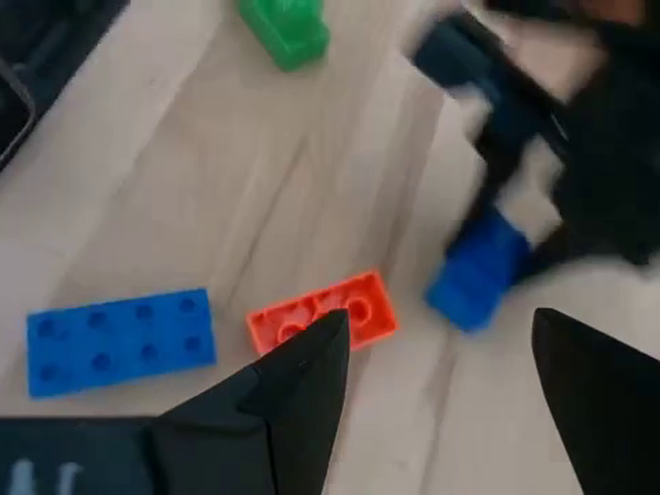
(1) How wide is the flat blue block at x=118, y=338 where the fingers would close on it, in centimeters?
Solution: 3.1 centimeters
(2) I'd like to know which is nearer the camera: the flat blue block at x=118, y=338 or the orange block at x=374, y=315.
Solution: the flat blue block
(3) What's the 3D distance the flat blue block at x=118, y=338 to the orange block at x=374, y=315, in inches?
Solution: 4.1 inches
